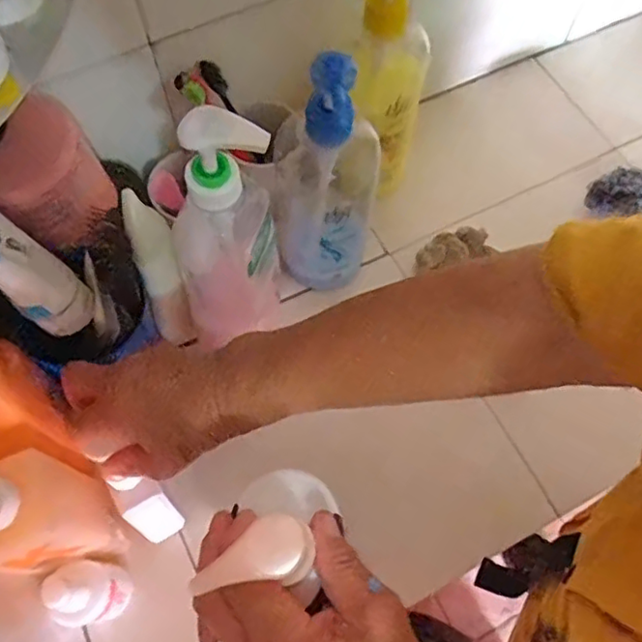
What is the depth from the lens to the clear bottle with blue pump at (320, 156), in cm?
52.2
